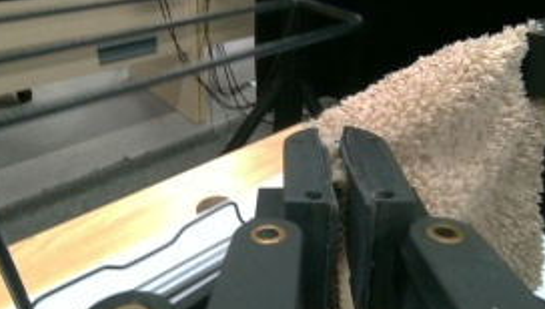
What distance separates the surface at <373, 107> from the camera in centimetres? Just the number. 13.1
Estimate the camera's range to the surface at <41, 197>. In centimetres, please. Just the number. 139.2
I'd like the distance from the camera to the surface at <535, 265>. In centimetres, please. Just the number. 17.7
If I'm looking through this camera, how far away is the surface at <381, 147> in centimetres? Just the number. 9.9
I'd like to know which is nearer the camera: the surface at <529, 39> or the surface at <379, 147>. surface at <379, 147>
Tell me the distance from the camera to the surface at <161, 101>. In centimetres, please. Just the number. 194.8
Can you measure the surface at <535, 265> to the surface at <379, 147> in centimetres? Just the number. 12.5
